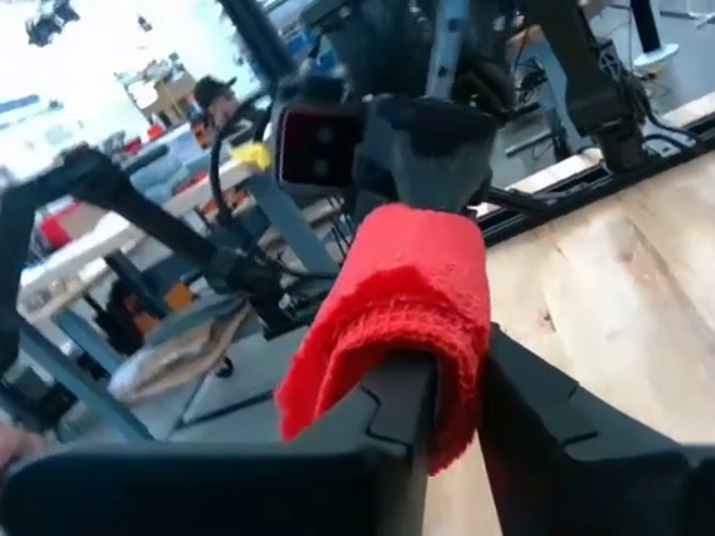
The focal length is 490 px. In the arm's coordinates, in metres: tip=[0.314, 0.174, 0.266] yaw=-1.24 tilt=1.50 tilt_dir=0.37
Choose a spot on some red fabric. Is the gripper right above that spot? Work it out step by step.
Red fabric: pixel (407, 300)
Spot straight below the gripper: (455, 347)
Offset right in the picture ≈ 0.000 m
Offset up in the picture ≈ -0.012 m (measured in the arm's xy plane; from this camera angle, the point appears above the landing spot)
Picture right, in the arm's axes = (cos(yaw), sin(yaw)) = (cos(-1.24), sin(-1.24)) = (0.325, -0.946)
Picture up, in the arm's axes = (-sin(yaw), cos(yaw)) = (0.946, 0.325)
Move = offset right * picture right + offset up * picture up = 0.000 * (0.325, -0.946) + (-0.012) * (0.946, 0.325) = (-0.011, -0.004) m
Target = tip + move = (0.314, 0.174) + (-0.011, -0.004) = (0.303, 0.170) m
Distance to move = sqrt((-0.011)^2 + (-0.004)^2) = 0.012 m
Lined up (within 0.02 m)? 0.012 < 0.02, so yes
